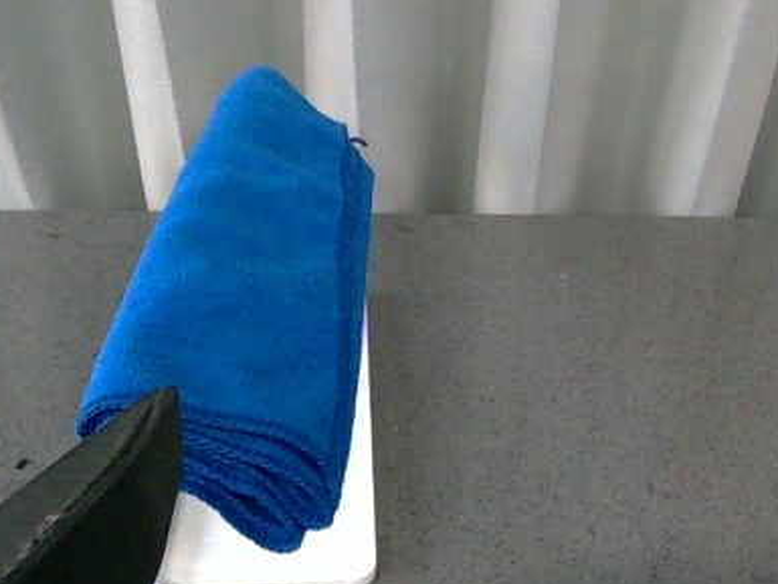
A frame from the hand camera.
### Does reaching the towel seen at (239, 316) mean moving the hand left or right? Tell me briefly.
Confirmed: left.

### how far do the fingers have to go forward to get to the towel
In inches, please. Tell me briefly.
About 6.8 inches.

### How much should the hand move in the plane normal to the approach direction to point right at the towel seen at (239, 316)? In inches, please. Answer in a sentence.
The gripper should go 3.2 inches left and 4.1 inches down.

